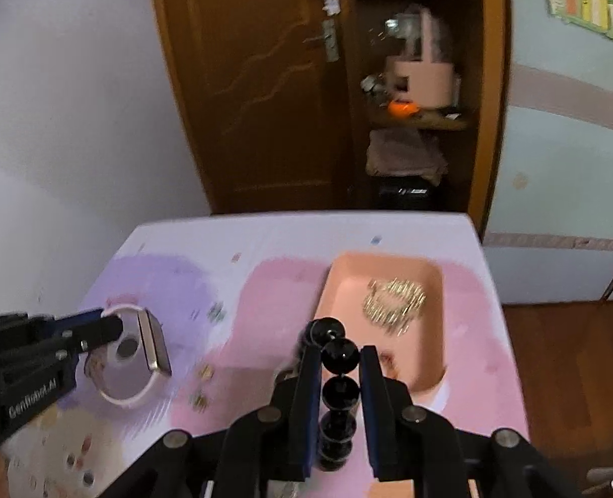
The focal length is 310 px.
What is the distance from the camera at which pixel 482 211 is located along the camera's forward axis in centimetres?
78.0

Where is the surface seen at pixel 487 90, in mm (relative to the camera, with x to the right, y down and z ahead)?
(409, -384, 562)

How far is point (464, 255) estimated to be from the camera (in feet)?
1.283

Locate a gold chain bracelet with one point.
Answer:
[396, 305]

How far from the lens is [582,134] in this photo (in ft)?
1.804

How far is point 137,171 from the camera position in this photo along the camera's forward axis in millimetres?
1165

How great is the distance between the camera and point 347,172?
1503 millimetres

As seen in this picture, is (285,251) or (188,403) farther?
(285,251)

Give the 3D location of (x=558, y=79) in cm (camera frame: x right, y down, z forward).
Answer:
(60.4, -44.8, 48.7)

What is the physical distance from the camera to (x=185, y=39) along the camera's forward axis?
114.5cm

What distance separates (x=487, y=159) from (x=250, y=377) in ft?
2.435

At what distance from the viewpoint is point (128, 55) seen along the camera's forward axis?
0.972 meters

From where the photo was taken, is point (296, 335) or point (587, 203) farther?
point (587, 203)

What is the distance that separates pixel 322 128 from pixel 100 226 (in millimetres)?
1048

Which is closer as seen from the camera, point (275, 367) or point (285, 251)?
point (275, 367)

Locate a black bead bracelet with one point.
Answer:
(338, 391)

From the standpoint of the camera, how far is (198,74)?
1.267 m

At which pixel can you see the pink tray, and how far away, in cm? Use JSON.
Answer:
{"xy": [343, 290], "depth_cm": 37.6}

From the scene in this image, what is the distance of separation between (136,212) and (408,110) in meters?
1.111

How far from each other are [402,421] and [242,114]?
1527 millimetres
